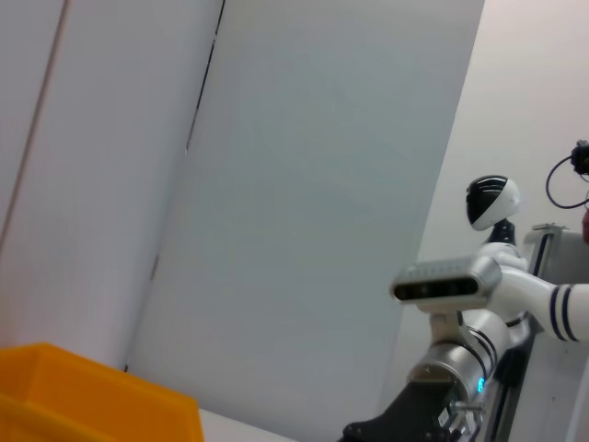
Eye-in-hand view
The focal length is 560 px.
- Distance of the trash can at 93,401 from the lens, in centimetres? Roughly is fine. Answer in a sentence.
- The z-distance from the camera to the trash can at 93,401 is 55 centimetres.
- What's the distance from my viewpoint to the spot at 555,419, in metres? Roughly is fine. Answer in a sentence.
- The distance between the lens and the spot at 555,419 is 1.93 metres.
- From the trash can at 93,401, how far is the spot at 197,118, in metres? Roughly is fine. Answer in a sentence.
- The actual distance between the trash can at 93,401 and the spot at 197,118 is close to 0.50 metres.
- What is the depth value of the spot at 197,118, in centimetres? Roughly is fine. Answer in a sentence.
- From the viewpoint of this photo, the spot at 197,118 is 91 centimetres away.
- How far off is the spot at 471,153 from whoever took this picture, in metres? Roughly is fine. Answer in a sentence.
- From the lens, the spot at 471,153 is about 2.68 metres away.
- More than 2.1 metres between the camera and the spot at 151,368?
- no
